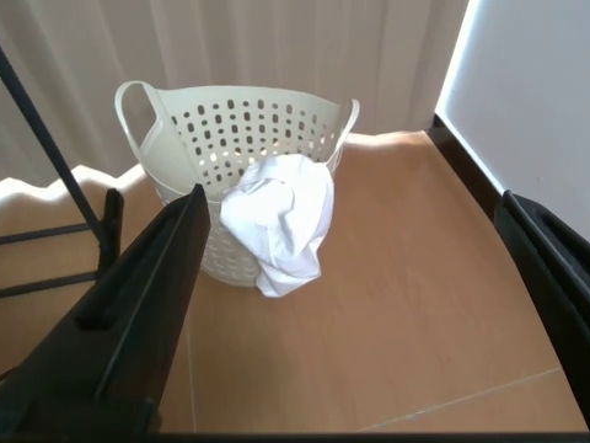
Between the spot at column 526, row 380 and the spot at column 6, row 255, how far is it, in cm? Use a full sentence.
The real-world distance between the spot at column 6, row 255 and the spot at column 526, row 380 is approximately 122.7 cm.

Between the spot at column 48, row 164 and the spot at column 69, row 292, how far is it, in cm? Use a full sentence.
The real-world distance between the spot at column 69, row 292 and the spot at column 48, row 164 is approximately 39.5 cm.

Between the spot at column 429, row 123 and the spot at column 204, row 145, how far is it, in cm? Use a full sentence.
The real-world distance between the spot at column 204, row 145 and the spot at column 429, row 123 is approximately 76.9 cm.

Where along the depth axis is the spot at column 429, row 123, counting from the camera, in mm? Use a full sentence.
In camera coordinates, the spot at column 429, row 123 has a depth of 1332 mm.

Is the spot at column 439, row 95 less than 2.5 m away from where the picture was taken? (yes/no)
Yes.

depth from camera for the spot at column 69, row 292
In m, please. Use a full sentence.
From where the picture was taken, the spot at column 69, row 292 is about 0.938 m away.

